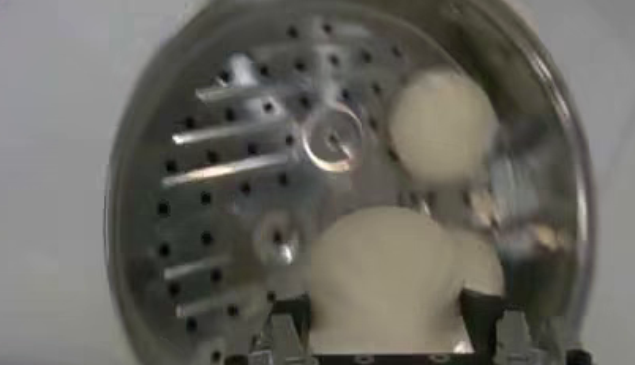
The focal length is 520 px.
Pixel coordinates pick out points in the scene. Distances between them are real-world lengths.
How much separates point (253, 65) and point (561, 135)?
0.209 m

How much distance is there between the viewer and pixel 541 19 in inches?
23.65

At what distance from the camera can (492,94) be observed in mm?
368

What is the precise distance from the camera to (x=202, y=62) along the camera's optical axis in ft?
1.042

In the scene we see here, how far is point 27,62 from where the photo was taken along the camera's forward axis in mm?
423

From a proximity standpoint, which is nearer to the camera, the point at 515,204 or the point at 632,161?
the point at 515,204

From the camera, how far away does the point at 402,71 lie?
368 mm

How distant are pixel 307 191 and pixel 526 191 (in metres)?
0.163

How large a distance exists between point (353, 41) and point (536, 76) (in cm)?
12.5

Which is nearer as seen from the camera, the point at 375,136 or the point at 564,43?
the point at 375,136

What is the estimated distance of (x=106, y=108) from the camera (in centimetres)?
44.0

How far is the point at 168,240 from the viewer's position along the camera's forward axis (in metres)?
0.306

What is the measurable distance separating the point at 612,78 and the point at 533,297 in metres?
0.427

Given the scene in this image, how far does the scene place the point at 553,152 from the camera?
1.144ft

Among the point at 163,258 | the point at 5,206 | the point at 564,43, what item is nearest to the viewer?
the point at 163,258

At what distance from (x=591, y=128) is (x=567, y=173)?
0.328 m

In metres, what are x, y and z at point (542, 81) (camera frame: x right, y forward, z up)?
(0.148, 0.330, 0.066)

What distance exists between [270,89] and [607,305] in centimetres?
48.1

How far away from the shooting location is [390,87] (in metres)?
0.364

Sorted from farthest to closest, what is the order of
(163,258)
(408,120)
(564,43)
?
1. (564,43)
2. (408,120)
3. (163,258)

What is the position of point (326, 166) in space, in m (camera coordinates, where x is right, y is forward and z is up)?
(0.007, 0.343, 0.010)

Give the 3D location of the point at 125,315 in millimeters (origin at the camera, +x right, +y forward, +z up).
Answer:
(-98, 277, -68)

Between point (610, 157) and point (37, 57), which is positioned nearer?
point (37, 57)
